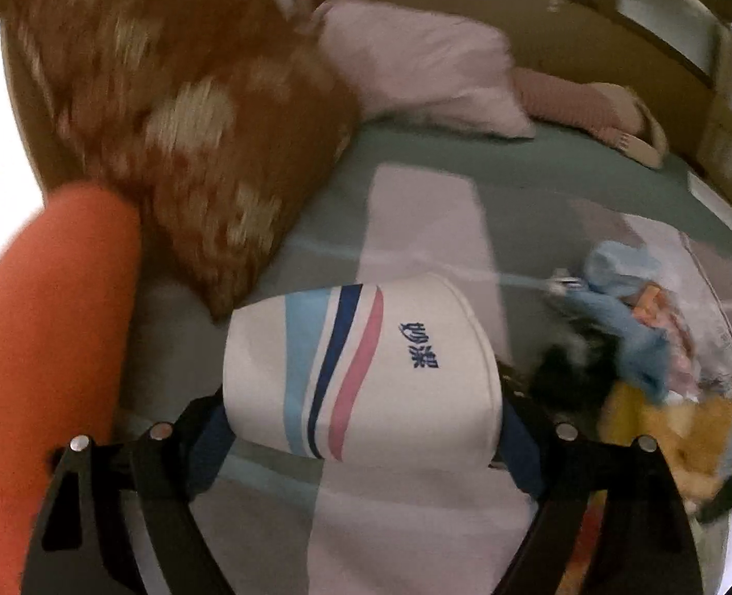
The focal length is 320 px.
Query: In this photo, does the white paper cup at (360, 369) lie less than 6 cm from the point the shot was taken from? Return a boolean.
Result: False
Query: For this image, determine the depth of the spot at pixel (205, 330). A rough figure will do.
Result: Looks like 23 cm.
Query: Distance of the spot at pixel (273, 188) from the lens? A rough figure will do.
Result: Depth: 24 cm.
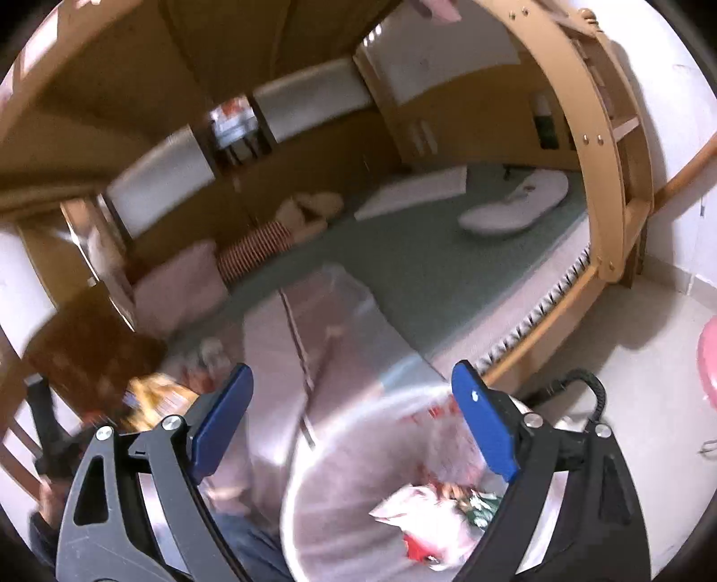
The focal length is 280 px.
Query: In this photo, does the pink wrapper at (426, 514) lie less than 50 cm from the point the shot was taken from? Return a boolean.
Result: True
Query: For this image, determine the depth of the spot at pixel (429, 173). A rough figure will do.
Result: Looks like 135 cm.
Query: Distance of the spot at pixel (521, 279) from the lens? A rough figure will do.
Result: Depth: 46 cm.
